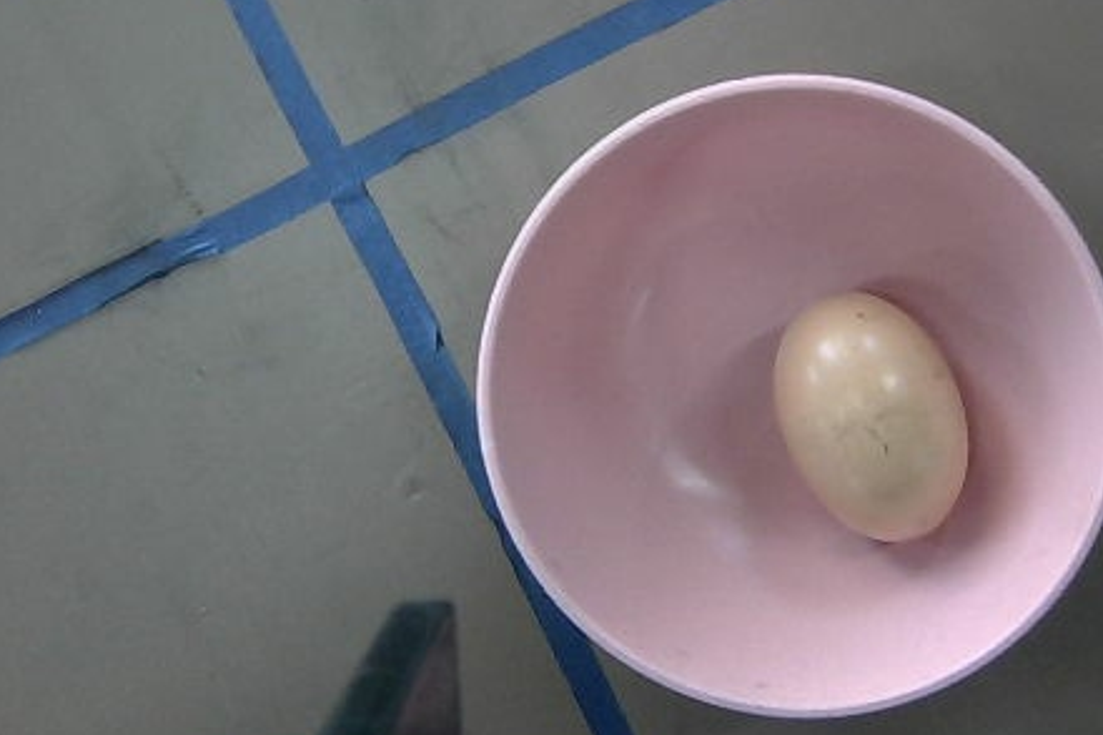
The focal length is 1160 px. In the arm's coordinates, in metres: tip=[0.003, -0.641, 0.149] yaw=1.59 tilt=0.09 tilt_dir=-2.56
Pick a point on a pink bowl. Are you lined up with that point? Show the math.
Pink bowl: pixel (760, 194)
Going straight down, the gripper lands at: (790, 449)
Error right in the picture ≈ -0.007 m
Error up in the picture ≈ 0.058 m
Picture right, in the arm's axes = (cos(yaw), sin(yaw)) = (cos(1.59), sin(1.59)) = (-0.019, 1.000)
Picture up, in the arm's axes = (-sin(yaw), cos(yaw)) = (-1.000, -0.019)
Move = error right × picture right + error up × picture up = -0.007 × (-0.019, 1.000) + 0.058 × (-1.000, -0.019) = (-0.058, -0.008) m
New position = tip + move = (0.003, -0.641) + (-0.058, -0.008) = (-0.055, -0.649) m
Length of the move = √((-0.058)² + (-0.008)²) = 0.059 m
Lined up (within 0.02 m)? 0.059 ≥ 0.02, so no
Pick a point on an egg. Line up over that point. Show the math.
Egg: pixel (871, 412)
Going straight down, the gripper lands at: (790, 449)
Error right in the picture ≈ 0.017 m
Error up in the picture ≈ 0.010 m
Picture right, in the arm's axes = (cos(yaw), sin(yaw)) = (cos(1.59), sin(1.59)) = (-0.019, 1.000)
Picture up, in the arm's axes = (-sin(yaw), cos(yaw)) = (-1.000, -0.019)
Move = error right × picture right + error up × picture up = 0.017 × (-0.019, 1.000) + 0.010 × (-1.000, -0.019) = (-0.010, 0.017) m
New position = tip + move = (0.003, -0.641) + (-0.010, 0.017) = (-0.007, -0.624) m
Length of the move = √((-0.010)² + 0.017²) = 0.01972 m
Lined up to begin with (within 0.02 m)? 0.01972 < 0.02, so yes
